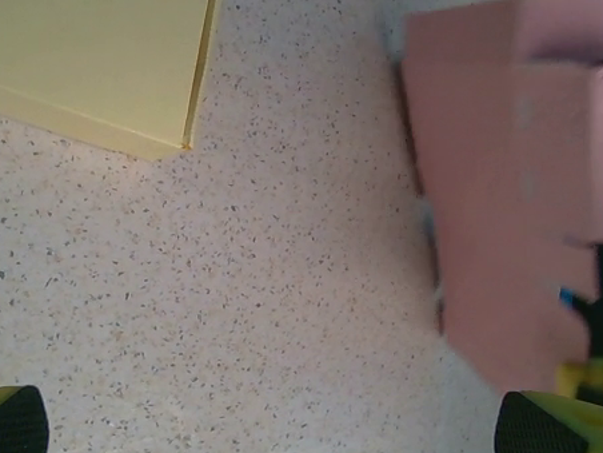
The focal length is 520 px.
Measured from the camera, the closer of the spot at column 54, row 202 and the spot at column 179, row 297 is the spot at column 54, row 202.
From the lens, the spot at column 272, row 420 is about fifteen inches away.
The spot at column 551, row 390 has a depth from the camera of fifteen inches.
Between the spot at column 420, row 306 and the spot at column 60, row 111, the one that lies farther from the camera is the spot at column 420, row 306.
Seen from the camera, the spot at column 435, row 304 lies at a depth of twenty-one inches.
